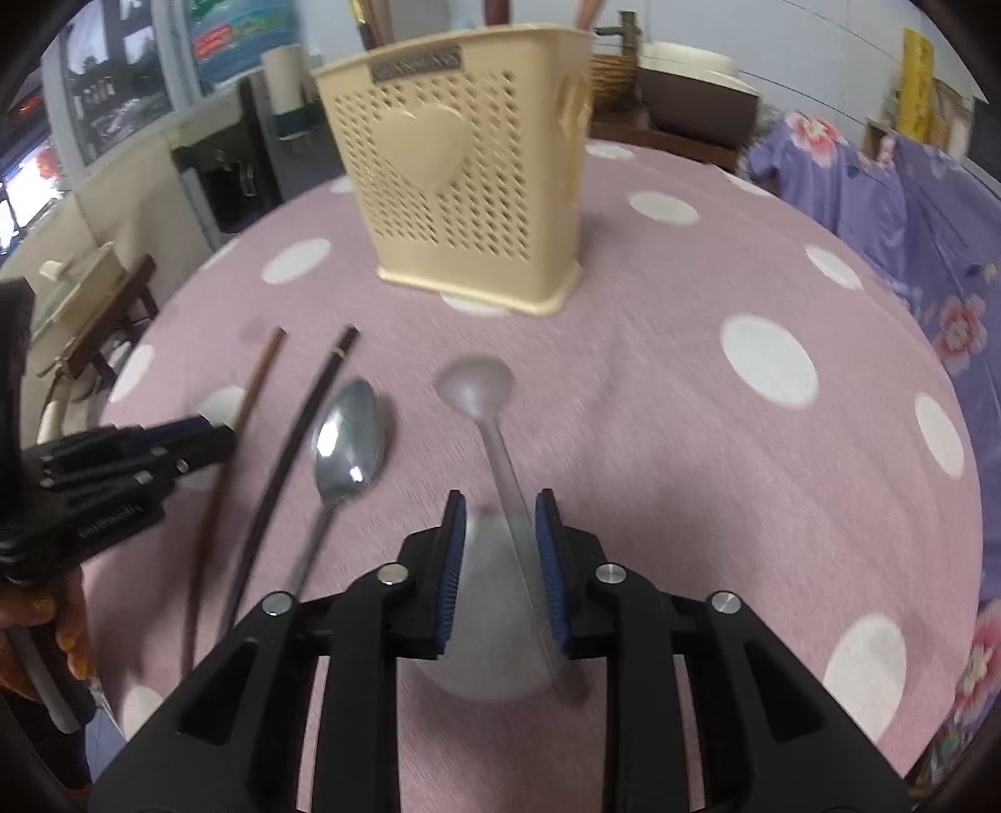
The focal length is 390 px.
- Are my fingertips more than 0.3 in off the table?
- Yes.
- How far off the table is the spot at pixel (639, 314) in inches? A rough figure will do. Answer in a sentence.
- It's 0 in up.
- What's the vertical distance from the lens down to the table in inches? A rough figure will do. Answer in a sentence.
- It's 6 in up.
